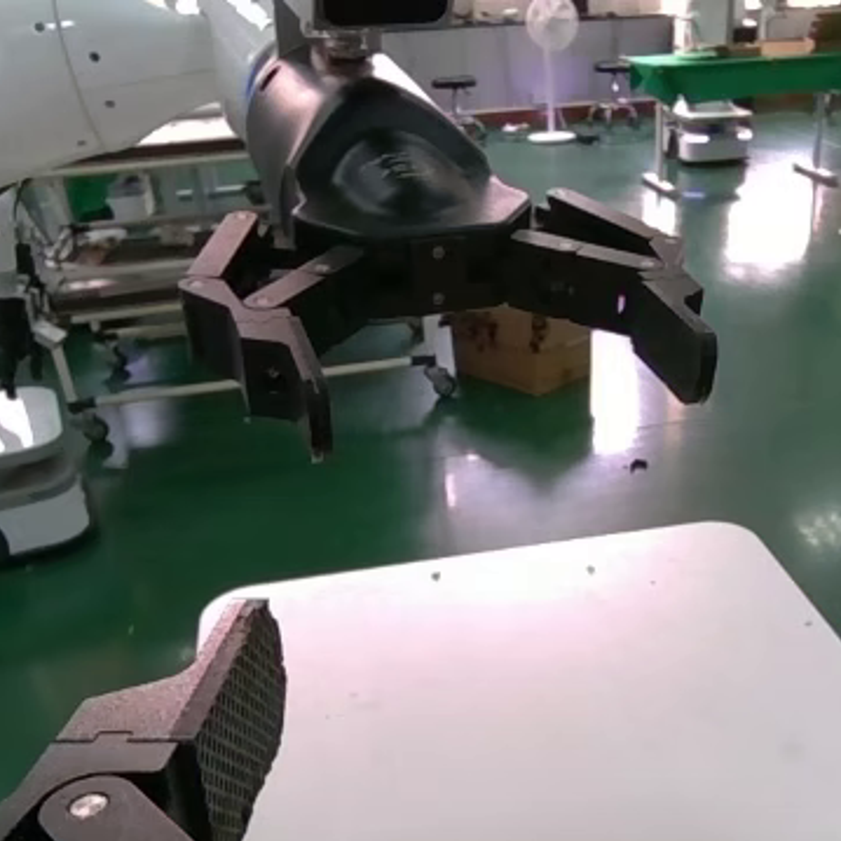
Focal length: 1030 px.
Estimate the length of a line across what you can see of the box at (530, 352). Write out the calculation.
Real span ≈ 43.9 cm
Edges: (452, 335), (589, 366)
Apparent span = √((589 - 452)² + (366 - 335)²) = 140 px
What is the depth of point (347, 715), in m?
0.841
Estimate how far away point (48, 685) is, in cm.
190.7
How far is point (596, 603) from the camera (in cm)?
96.6
